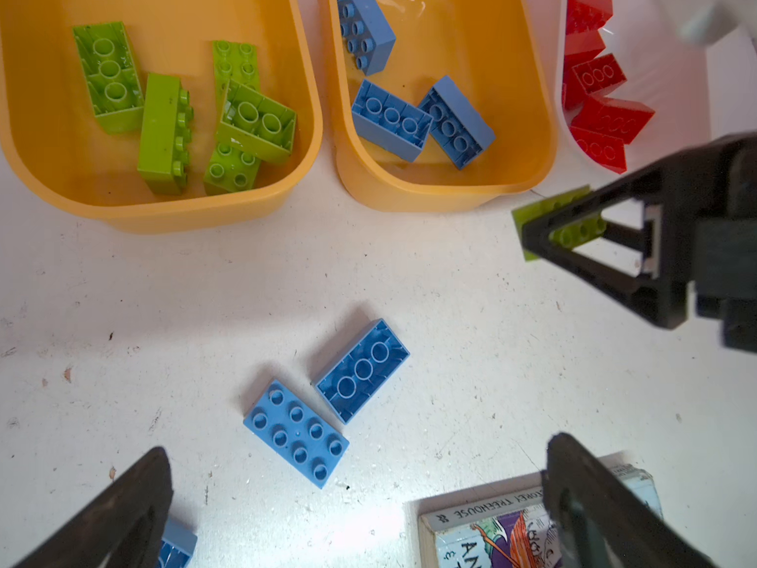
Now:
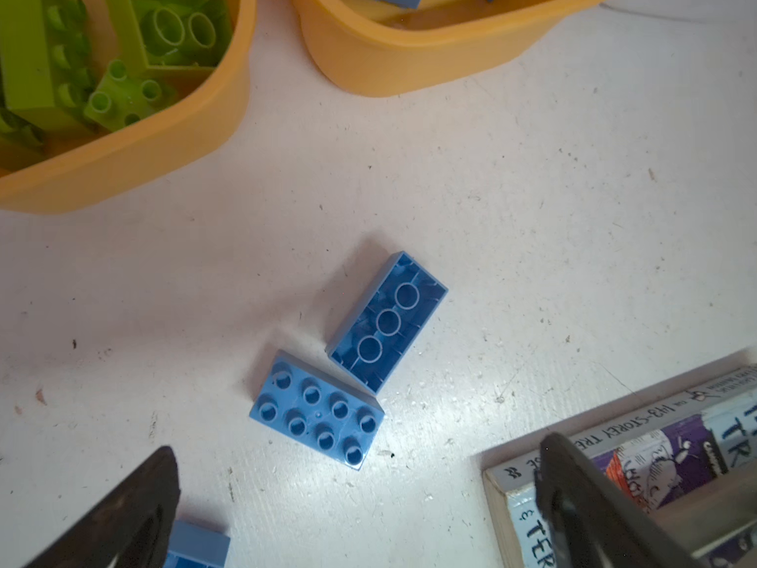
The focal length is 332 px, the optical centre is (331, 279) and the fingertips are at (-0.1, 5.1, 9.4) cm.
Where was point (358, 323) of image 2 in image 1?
[340, 365]
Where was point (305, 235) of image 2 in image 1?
[310, 292]
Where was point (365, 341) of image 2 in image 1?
[344, 380]
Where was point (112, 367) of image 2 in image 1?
[135, 362]
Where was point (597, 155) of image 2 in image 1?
[522, 284]
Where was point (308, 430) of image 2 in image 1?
[287, 445]
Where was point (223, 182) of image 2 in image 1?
[258, 241]
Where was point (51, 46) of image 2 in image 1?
[176, 136]
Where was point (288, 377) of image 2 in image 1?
[281, 396]
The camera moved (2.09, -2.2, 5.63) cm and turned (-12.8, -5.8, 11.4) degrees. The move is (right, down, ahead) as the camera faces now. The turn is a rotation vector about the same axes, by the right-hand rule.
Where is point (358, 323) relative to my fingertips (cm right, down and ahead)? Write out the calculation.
Match in image 1: (340, 365)
Lens distortion: small, but non-square pixels can throw off triangulation
Estimated depth ~ 17.2 cm
Right of the camera ~ 1.4 cm
Down from the camera ~ 2.1 cm
From the fingertips = (right, down, depth) - fingertips = (1.4, 2.1, 17.2) - (-0.1, 5.1, 9.4) = (1.5, -3.0, 7.8) cm
Between the fingers? no
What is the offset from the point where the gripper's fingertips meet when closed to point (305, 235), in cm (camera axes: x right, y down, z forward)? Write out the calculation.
Match in image 1: (310, 292)
Lens distortion: small
Corrected for the turn = (310, 292) rotated by (12.8, 5.8, -11.4) degrees = (339, 218)
Shift in x = 339 - 305 = 34 px
Pixels from centre = 339 - 331 = 8 px
Depth = (focal length * move right - pixels from centre * move ahead) / shift = (332 * 2.09 - 8 * 5.63) / 34 = (693.88 - 45.04) / 34 = 648.84 / 34 = 19.1 cm
Right of the camera = (x - centre x) * depth / focal length = (305 - 331) * 19.1 / 332 = -1.5 cm
Down from the camera = (y - centre y) * depth / focal length = (235 - 279) * 19.1 / 332 = -2.5 cm
From the fingertips = (right, down, depth) - fingertips = (-1.5, -2.5, 19.1) - (-0.1, 5.1, 9.4) = (-1.4, -7.6, 9.7) cm
Between the fingers? no
